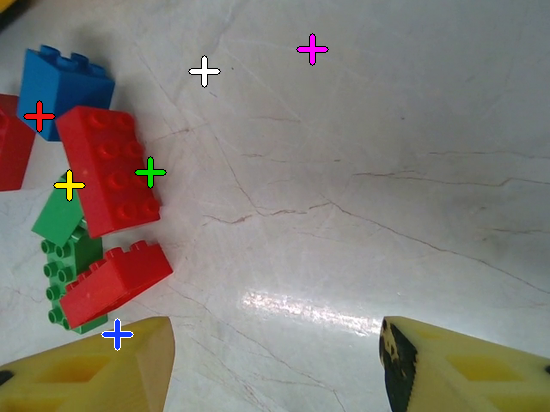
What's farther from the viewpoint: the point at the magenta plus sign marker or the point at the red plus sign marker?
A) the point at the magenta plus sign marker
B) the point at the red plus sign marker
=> B
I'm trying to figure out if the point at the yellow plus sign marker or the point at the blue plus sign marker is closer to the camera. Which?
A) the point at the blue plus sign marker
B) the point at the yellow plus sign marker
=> A
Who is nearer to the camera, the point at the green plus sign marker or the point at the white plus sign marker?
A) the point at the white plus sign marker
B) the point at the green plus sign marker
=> A
